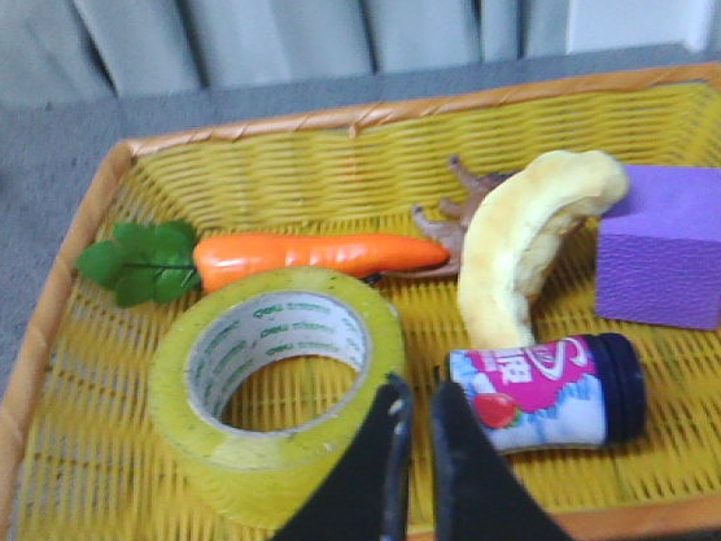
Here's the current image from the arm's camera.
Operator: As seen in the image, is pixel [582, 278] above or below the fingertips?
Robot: Pixel [582, 278] appears above the fingertips in the image.
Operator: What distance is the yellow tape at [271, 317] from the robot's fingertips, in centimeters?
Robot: Distance is 21.4 centimeters.
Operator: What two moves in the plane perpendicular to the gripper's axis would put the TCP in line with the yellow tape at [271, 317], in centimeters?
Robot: In the gripper frame, pointing the fingers straight at the yellow tape at [271, 317] calls for a shift of 6.9 centimeters left and 7.0 centimeters down.
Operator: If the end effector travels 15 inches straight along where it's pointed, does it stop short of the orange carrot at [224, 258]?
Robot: No
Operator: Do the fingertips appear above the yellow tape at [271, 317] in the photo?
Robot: No.
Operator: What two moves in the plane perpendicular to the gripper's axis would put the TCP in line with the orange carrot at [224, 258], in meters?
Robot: The gripper should go 0.102 meters left and 0.055 meters down.
